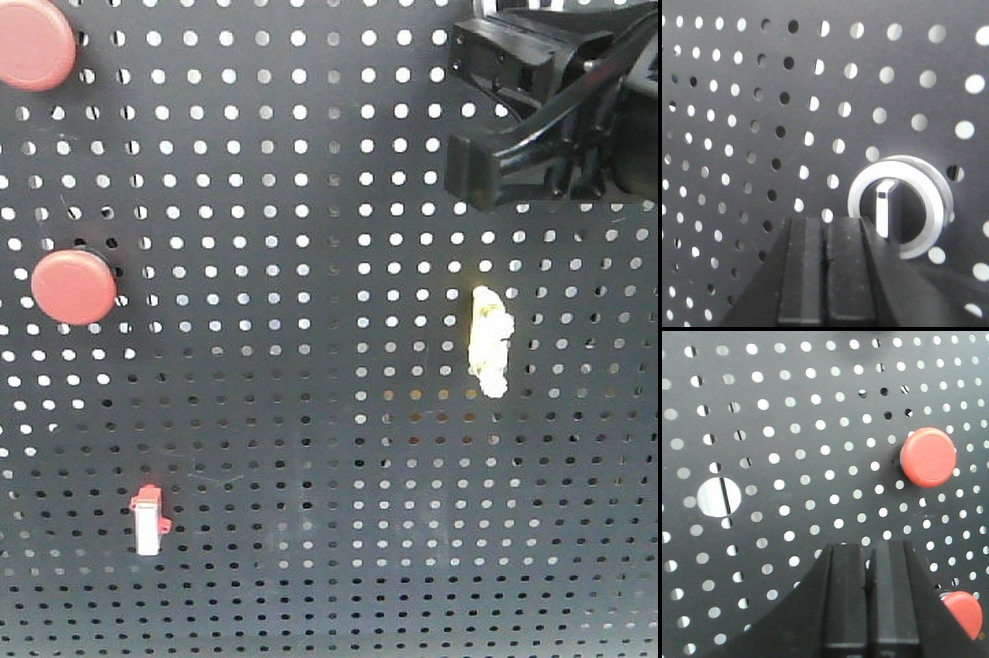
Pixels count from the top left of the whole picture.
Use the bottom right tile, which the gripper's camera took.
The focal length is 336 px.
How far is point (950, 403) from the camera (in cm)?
24.7
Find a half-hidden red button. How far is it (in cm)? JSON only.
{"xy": [961, 613], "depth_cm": 22.8}
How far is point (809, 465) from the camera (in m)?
0.209
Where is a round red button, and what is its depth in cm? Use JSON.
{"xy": [928, 456], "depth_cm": 21.7}
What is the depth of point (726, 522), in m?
0.193
